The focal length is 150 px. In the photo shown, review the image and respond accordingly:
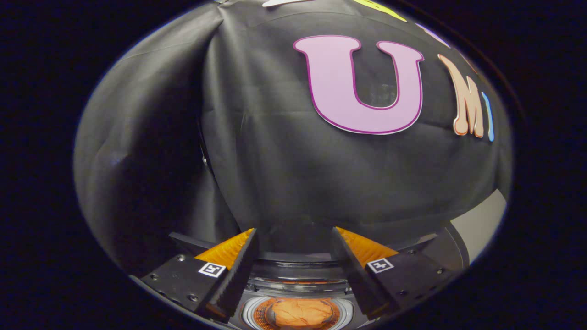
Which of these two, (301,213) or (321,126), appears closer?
(321,126)

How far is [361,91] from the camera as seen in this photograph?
0.874 ft

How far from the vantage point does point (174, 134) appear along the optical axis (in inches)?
8.18

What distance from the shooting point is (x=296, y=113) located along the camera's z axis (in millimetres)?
326

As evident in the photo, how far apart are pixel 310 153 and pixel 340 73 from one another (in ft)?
0.76

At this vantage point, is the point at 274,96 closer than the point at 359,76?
No

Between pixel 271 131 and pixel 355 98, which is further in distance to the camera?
pixel 271 131

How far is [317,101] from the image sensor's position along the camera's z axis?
0.30m

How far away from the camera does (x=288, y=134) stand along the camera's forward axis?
0.35 meters

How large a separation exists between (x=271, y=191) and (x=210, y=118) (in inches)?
10.57

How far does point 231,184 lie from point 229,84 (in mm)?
281

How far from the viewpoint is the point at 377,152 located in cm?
32.8

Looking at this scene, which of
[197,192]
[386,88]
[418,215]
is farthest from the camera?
[418,215]

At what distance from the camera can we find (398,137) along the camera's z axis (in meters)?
0.29

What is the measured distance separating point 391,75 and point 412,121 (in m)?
0.13

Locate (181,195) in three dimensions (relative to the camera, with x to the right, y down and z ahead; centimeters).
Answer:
(-24.8, 5.9, 24.7)

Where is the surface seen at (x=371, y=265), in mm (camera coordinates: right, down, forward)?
(45, 66, 65)

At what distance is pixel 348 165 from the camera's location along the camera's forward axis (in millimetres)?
359

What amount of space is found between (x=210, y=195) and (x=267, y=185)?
156 mm

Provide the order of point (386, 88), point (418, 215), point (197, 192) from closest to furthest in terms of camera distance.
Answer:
point (386, 88)
point (197, 192)
point (418, 215)

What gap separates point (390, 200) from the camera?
36.8cm

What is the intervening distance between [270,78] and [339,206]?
1.382ft

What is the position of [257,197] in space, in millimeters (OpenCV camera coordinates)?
(-109, 83, 392)
